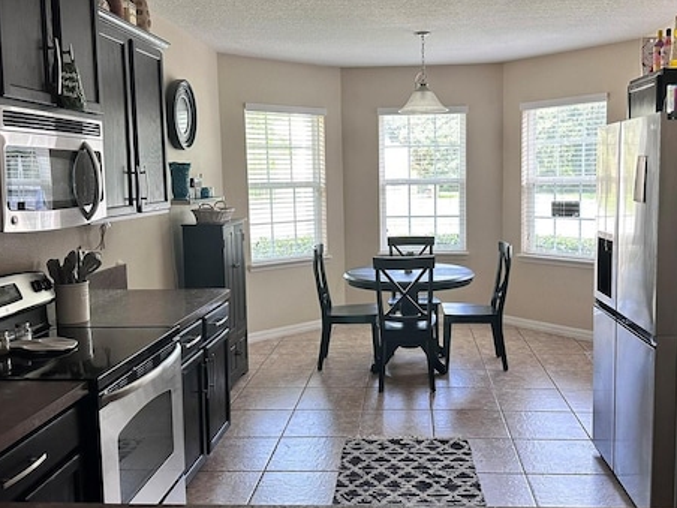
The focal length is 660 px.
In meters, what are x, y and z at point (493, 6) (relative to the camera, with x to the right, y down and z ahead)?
(0.96, -1.53, 3.97)

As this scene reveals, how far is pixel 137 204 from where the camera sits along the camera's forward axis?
3274mm

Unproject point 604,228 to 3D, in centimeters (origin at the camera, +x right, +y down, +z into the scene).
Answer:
(129, -12, 313)

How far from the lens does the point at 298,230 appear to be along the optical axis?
240 inches

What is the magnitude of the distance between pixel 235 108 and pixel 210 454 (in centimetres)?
308

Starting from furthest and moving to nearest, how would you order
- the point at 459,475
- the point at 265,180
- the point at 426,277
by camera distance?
the point at 265,180
the point at 426,277
the point at 459,475

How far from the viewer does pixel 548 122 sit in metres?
5.70

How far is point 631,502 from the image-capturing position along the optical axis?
9.41 ft

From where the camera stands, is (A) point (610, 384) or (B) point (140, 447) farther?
(A) point (610, 384)

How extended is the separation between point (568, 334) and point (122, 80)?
4272 millimetres

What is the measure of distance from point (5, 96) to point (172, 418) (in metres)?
1.35

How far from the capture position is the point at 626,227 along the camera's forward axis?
9.17 ft

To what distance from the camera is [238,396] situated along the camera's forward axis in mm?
4445

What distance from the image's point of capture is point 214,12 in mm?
4070

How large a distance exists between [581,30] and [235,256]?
2.98 m

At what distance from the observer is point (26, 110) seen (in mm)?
2142

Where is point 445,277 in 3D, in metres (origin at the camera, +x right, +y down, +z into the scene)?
(0.76, 0.17, 4.65)

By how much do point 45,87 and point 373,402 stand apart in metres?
2.73

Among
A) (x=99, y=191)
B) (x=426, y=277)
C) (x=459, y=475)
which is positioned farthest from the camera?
(x=426, y=277)

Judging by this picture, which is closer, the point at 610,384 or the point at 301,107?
the point at 610,384

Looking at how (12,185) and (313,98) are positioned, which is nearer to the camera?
(12,185)

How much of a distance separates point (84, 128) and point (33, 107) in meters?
0.30

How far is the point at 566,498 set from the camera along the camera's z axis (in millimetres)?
2950
